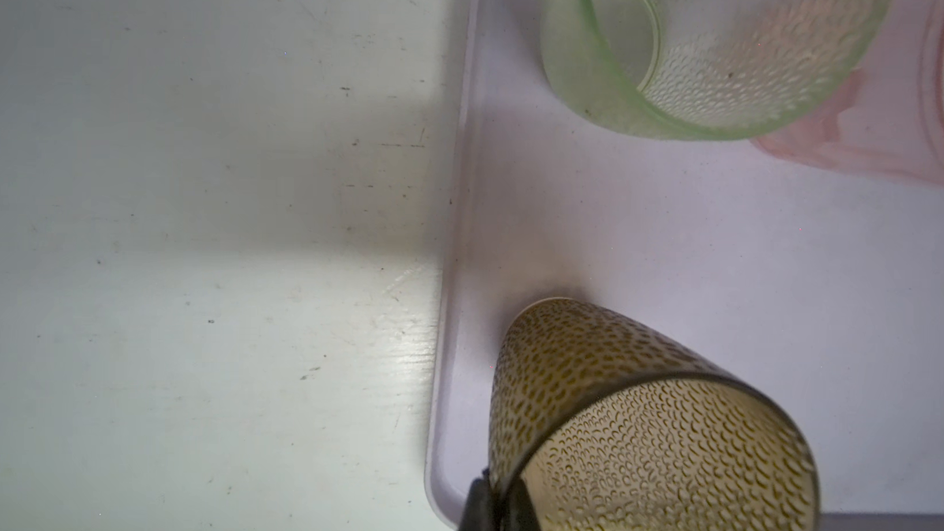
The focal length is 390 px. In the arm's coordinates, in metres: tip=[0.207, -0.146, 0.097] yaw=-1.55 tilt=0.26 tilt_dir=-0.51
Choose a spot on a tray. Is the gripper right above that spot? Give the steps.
Tray: at (864, 294)
Spot straight below the gripper: (466, 347)
Gap right in the image ≈ 0.197 m
Gap up in the image ≈ 0.017 m
Image right, in the arm's axes = (cos(yaw), sin(yaw)) = (cos(-1.55), sin(-1.55)) = (0.021, -1.000)
Image up, in the arm's axes = (-sin(yaw), cos(yaw)) = (1.000, 0.021)
Move = gap right · image right + gap up · image up = 0.197 · (0.021, -1.000) + 0.017 · (1.000, 0.021) = (0.021, -0.197) m
Goal = tip + move = (0.207, -0.146) + (0.021, -0.197) = (0.228, -0.343) m
Length of the move = √(0.021² + (-0.197)²) = 0.198 m
Lined up (within 0.02 m)? 0.198 ≥ 0.02, so no
